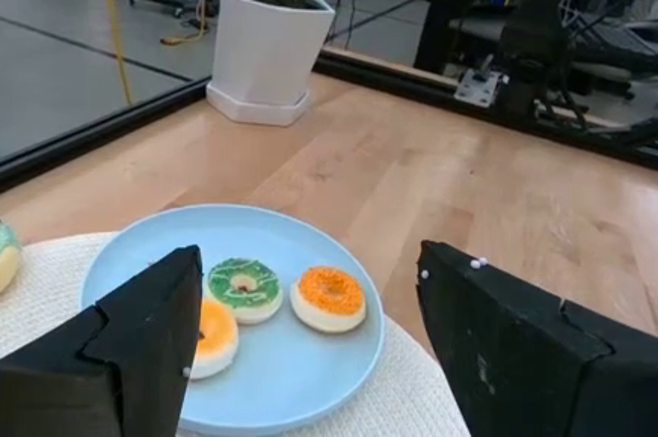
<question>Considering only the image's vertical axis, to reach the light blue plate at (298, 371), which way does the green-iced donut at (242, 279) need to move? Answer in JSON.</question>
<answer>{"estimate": "down"}</answer>
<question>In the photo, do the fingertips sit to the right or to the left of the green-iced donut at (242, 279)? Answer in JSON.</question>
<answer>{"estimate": "right"}</answer>
